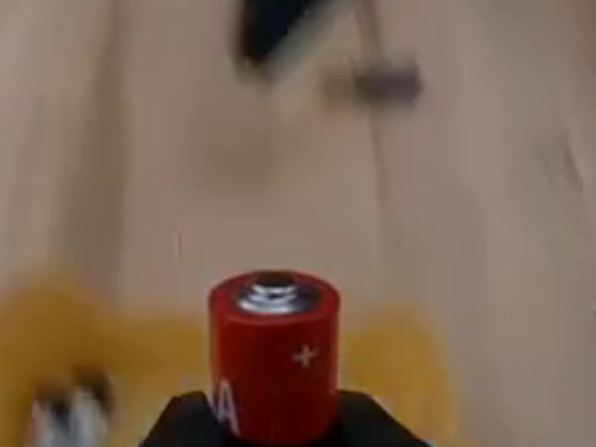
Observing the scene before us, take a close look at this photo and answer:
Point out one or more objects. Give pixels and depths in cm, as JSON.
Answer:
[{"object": "battery", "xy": [278, 365], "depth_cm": 9.0}]

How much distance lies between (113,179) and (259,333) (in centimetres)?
31.8

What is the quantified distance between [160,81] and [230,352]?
364 mm

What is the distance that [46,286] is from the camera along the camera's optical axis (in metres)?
0.289

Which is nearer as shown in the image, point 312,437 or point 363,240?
point 312,437

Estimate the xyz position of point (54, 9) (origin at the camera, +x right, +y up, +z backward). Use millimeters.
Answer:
(-136, 118, -473)

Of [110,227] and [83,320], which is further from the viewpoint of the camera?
[110,227]

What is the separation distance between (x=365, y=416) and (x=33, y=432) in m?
0.233

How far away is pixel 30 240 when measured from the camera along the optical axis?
36.9cm

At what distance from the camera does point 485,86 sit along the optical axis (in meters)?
0.453

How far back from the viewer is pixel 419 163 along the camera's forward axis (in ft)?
1.363

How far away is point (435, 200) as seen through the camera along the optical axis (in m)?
0.401

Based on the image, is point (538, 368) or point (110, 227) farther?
point (110, 227)

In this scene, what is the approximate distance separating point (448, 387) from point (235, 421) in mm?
190

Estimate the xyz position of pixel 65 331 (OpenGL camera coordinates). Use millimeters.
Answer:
(-85, -39, -304)

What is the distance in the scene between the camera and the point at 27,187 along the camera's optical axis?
389mm

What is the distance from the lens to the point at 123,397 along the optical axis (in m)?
0.319

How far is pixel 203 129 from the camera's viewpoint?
42.0cm
